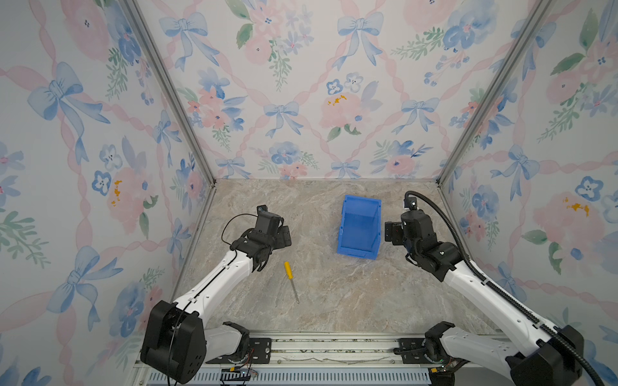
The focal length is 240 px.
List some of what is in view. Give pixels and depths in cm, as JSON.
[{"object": "blue plastic bin", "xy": [361, 221], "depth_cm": 106.4}]
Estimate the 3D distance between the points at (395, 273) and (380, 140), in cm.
57.9
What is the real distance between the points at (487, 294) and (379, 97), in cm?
75.7
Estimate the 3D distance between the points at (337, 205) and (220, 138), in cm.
61.1
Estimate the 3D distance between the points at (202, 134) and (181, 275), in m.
0.599
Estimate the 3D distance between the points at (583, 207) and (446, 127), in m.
0.557
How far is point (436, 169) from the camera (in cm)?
121.9
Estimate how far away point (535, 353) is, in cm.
38.7
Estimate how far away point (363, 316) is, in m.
0.826
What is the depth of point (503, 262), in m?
0.862
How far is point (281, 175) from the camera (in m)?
1.240
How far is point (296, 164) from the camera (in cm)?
118.5
